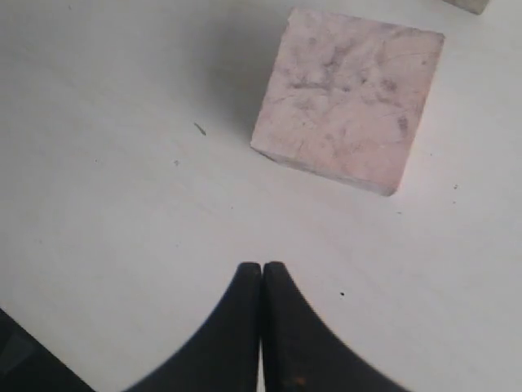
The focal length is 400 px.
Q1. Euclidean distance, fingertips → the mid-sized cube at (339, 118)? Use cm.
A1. ~11.0 centimetres

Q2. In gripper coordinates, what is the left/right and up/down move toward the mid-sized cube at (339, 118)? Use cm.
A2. right: 4.1 centimetres, up: 3.1 centimetres

